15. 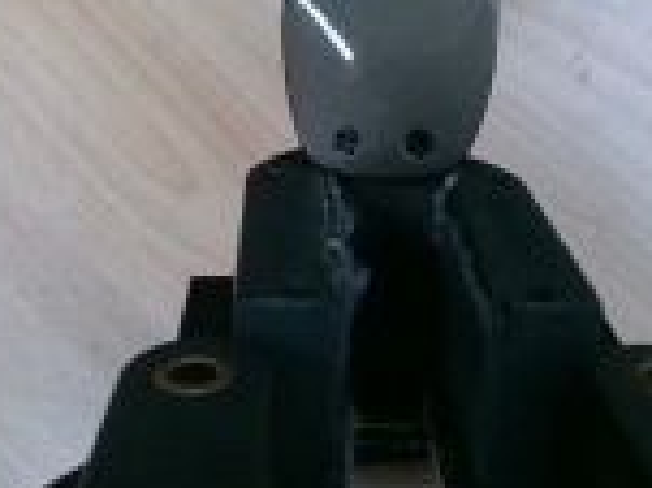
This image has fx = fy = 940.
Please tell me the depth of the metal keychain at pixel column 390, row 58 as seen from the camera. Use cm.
about 7.8 cm
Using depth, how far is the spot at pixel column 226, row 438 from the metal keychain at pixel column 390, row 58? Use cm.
about 3.4 cm
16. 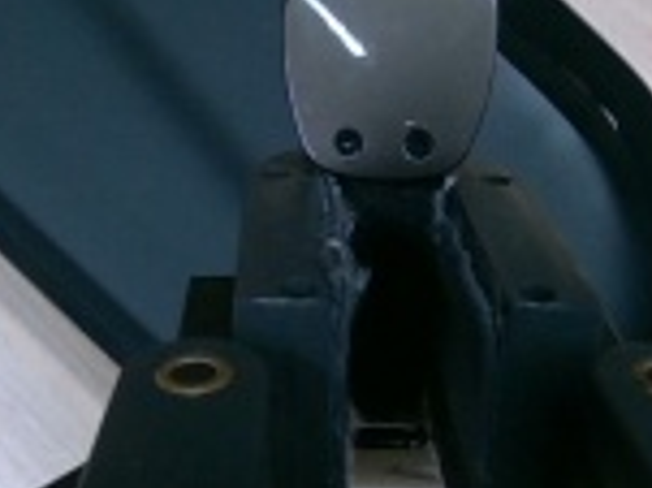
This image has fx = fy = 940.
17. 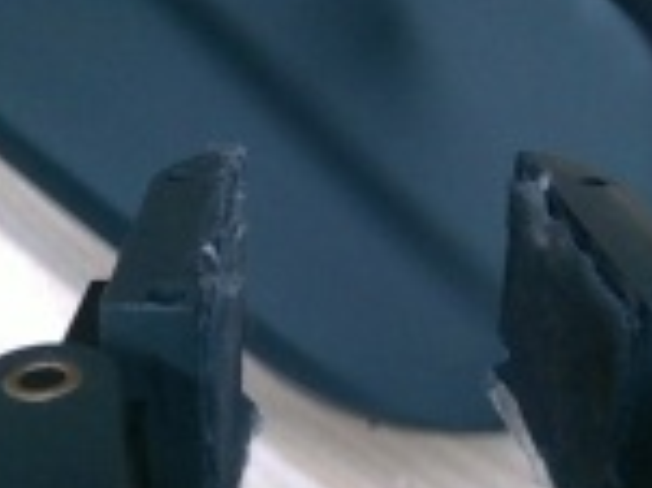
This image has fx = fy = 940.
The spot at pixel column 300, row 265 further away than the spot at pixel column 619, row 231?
yes
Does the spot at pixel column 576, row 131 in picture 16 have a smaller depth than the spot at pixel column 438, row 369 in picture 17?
no
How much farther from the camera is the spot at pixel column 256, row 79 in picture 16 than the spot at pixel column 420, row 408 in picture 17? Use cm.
4.2 cm
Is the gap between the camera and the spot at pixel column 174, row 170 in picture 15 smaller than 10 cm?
no
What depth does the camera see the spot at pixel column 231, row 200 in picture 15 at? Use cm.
about 21.0 cm
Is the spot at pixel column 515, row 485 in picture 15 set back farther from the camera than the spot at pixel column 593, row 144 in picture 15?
no
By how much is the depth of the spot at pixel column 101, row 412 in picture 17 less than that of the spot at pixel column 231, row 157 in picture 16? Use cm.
21.0 cm
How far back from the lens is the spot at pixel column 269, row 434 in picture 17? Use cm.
about 23.8 cm
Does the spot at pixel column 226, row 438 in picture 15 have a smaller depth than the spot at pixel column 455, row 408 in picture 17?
yes
